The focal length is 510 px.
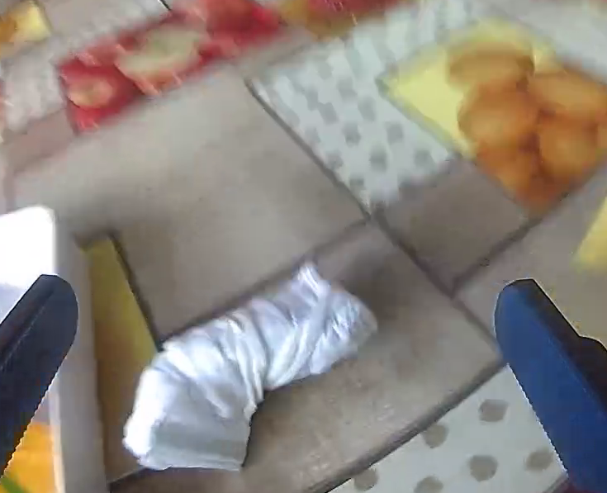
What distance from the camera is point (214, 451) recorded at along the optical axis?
0.497 feet

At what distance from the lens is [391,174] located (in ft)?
0.767

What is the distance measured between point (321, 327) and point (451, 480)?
7.0 cm

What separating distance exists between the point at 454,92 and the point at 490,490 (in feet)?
0.649

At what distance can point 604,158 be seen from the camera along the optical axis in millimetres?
211

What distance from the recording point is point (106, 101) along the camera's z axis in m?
0.308

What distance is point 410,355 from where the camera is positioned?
0.182 metres

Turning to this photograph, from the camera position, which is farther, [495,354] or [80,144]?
[80,144]

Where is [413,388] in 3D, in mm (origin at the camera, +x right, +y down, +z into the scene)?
(39, 52, 175)

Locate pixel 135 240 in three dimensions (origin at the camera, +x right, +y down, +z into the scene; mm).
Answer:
(-80, -1, 236)

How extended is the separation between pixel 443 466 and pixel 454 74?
0.204 metres

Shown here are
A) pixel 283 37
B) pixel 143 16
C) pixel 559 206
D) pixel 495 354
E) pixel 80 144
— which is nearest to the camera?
pixel 495 354

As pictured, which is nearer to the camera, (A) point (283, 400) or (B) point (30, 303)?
(B) point (30, 303)

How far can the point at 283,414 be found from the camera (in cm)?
17.7

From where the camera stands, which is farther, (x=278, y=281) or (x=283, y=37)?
(x=283, y=37)

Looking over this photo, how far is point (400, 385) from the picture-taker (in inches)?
6.94

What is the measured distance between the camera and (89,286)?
0.726 feet

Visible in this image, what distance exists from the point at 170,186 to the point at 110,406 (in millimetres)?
117

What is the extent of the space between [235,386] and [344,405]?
0.046 m

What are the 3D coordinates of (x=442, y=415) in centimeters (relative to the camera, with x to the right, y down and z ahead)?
(4.8, 6.0, 16.6)

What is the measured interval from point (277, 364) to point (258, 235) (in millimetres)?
86

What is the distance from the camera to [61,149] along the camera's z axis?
0.286 m

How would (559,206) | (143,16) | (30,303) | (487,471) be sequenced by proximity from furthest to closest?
(143,16) > (559,206) > (487,471) > (30,303)
